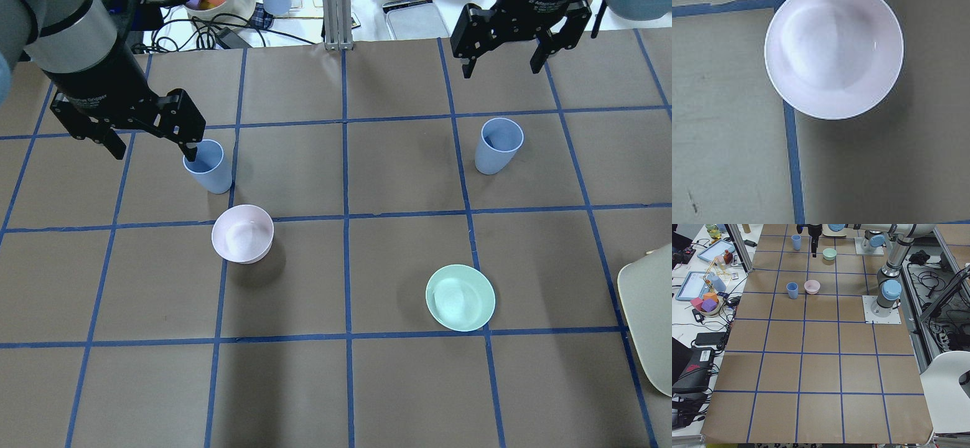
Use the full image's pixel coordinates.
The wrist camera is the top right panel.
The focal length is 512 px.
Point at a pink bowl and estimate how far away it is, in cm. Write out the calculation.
Location: (833, 49)
Opposite edges: (764, 50), (904, 50)
Size in pixels = 904 - 764 = 140 px
Real size ≈ 12.3 cm
Depth = focal length · real size / size in pixels = 512 · 12.3 / 140 = 45.0 cm
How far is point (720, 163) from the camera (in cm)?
50.4
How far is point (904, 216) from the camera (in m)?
0.51
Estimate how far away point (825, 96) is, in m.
0.48
